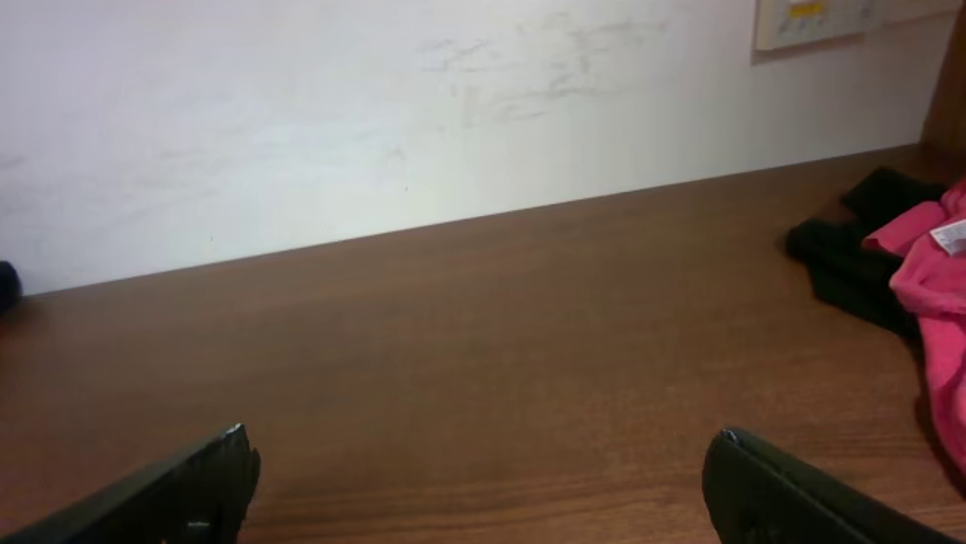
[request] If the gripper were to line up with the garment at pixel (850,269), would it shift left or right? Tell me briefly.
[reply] I'd say right.
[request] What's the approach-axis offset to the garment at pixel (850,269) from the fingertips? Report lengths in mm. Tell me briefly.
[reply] Close to 271 mm.
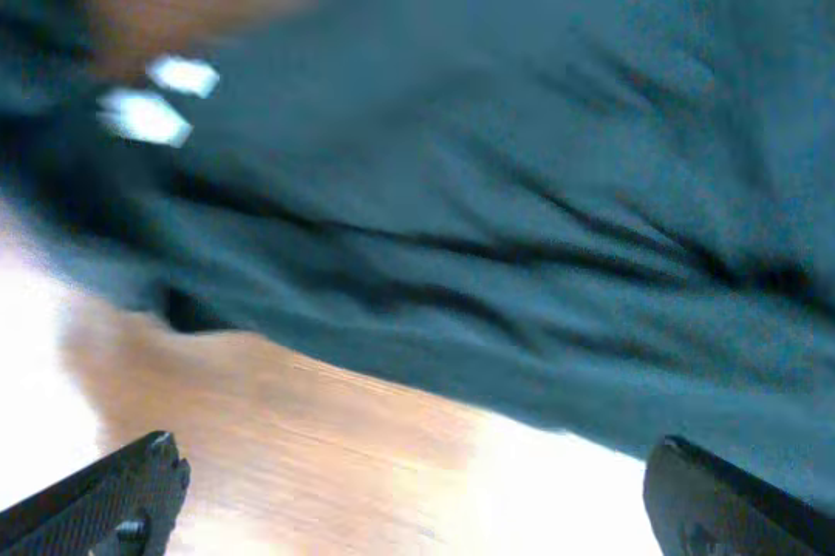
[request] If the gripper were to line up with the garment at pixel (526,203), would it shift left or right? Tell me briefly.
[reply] I'd say right.
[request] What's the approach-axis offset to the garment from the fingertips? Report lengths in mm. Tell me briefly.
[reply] Close to 164 mm.
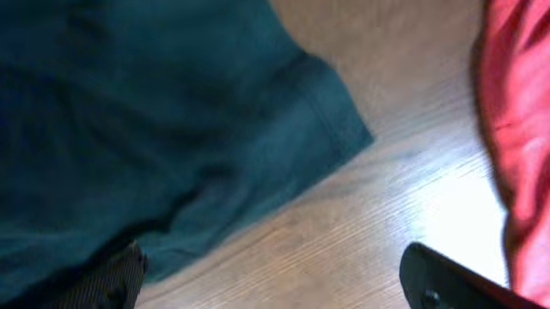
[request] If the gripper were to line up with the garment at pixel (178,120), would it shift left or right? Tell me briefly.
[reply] I'd say left.
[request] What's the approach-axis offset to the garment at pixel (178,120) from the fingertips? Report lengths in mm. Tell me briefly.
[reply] Close to 116 mm.
